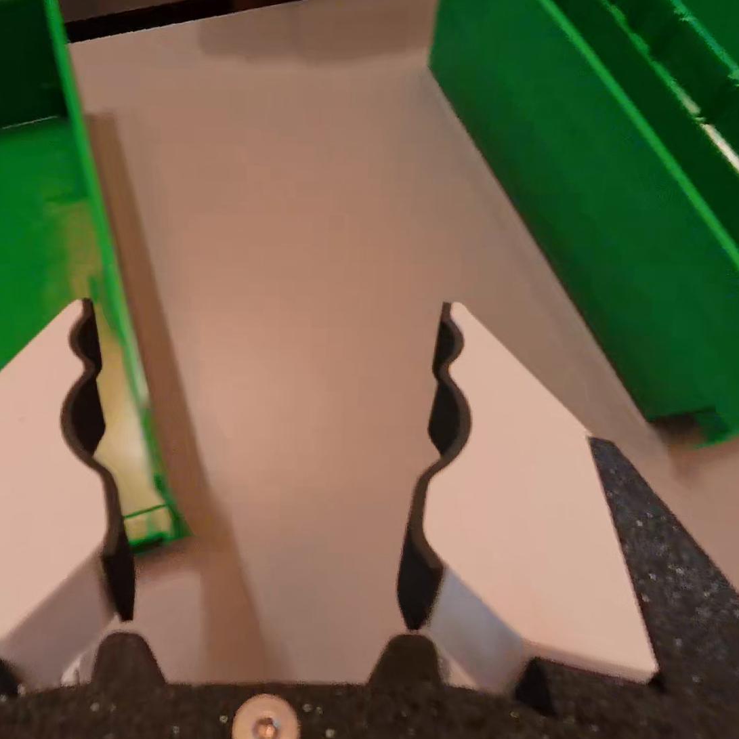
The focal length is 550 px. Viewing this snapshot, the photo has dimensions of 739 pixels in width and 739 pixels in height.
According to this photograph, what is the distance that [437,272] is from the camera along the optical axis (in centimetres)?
33.1

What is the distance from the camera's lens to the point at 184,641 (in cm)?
24.6

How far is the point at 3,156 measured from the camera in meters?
0.30

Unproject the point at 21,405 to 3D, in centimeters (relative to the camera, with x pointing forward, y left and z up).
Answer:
(8.5, 6.1, -0.6)

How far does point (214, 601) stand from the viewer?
254 mm

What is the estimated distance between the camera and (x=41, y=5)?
0.26 m

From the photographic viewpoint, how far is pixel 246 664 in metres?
0.25

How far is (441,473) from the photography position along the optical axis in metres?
0.09

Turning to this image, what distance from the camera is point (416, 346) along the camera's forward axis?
31.3cm

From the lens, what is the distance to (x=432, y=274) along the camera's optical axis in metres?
0.33
